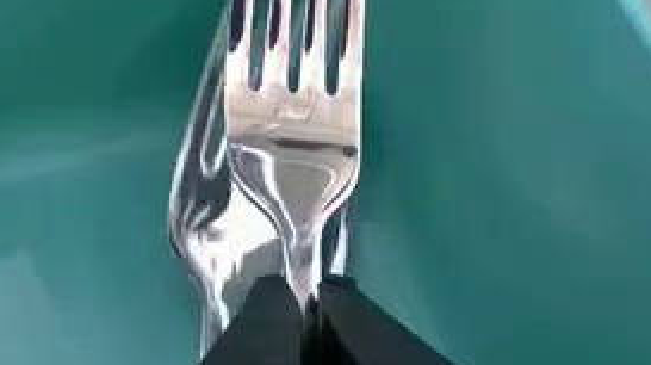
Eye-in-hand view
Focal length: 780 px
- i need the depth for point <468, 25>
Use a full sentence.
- Point <468, 25> has a depth from the camera of 0.134 m.
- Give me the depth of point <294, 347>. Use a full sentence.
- The distance between the lens and point <294, 347> is 0.082 m.
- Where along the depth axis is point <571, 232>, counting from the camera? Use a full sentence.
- The depth of point <571, 232> is 0.126 m.
